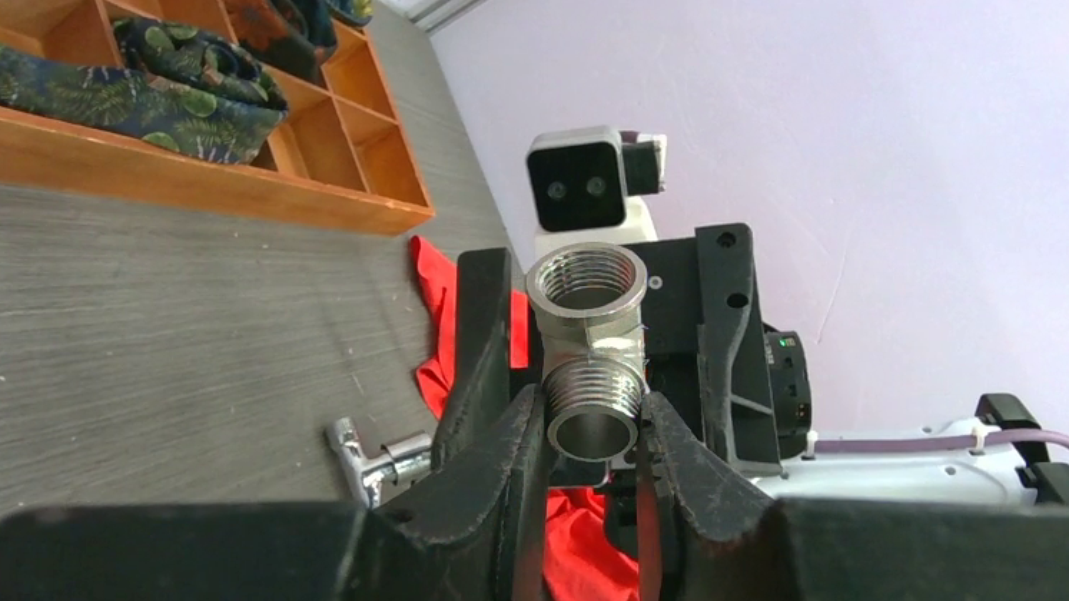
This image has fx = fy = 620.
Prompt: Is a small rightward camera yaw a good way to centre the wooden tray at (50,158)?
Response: no

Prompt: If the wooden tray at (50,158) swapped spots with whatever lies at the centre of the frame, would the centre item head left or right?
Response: left

